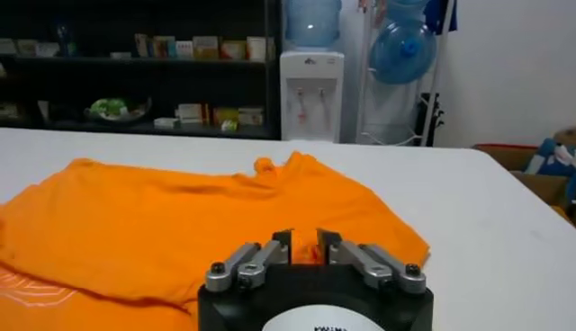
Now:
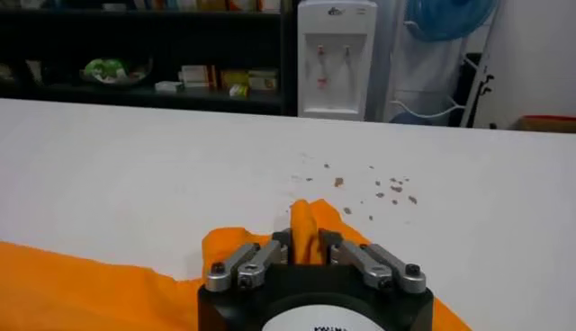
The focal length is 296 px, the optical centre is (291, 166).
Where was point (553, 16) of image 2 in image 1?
[485, 65]
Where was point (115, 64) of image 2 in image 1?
[118, 103]
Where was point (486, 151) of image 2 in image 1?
[397, 158]
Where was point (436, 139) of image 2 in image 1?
[368, 152]
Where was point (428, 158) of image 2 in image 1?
[360, 162]
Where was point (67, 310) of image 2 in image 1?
[160, 229]
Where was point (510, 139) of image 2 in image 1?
[415, 151]
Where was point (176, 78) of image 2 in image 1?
[173, 115]
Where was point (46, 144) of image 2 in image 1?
[108, 159]
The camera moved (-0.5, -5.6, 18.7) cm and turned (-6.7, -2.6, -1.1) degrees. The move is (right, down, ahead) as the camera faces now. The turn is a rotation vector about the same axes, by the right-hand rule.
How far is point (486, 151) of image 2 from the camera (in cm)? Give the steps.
Same point in image 1: (397, 158)
Lens distortion: small
Corrected for the turn = (397, 158) rotated by (6.7, 2.6, 1.1) degrees = (414, 125)
Parallax in x = 414 − 486 = -72 px
Pixels from centre = 414 − 291 = 123 px
Depth = (focal length × move right − pixels from centre × move ahead) ÷ parallax = (296 × (-0.5) − 123 × 18.7) ÷ (-72) = (-148 − 2300.1) ÷ (-72) = -2448.1 ÷ (-72) = 34.0 cm
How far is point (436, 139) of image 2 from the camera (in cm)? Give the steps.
Same point in image 1: (368, 152)
Lens distortion: small
Corrected for the turn = (368, 152) rotated by (6.7, 2.6, 1.1) degrees = (384, 118)
Parallax in x = 384 − 436 = -52 px
Pixels from centre = 384 − 291 = 93 px
Depth = (focal length × move right − pixels from centre × move ahead) ÷ parallax = (296 × (-0.5) − 93 × 18.7) ÷ (-52) = (-148 − 1739.1) ÷ (-52) = -1887.1 ÷ (-52) = 36.3 cm
